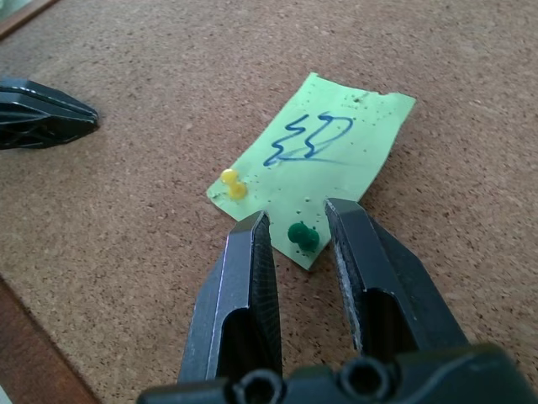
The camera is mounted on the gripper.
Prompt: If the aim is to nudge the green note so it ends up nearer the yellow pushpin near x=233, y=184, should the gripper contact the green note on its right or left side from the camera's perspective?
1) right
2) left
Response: 1

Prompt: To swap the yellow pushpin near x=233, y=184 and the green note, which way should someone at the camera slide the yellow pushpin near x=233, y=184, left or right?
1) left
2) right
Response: 2

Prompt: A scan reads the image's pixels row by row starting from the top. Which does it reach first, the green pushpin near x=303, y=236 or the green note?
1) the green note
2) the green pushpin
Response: 1

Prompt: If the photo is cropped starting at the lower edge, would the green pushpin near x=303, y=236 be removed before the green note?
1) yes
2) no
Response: 1

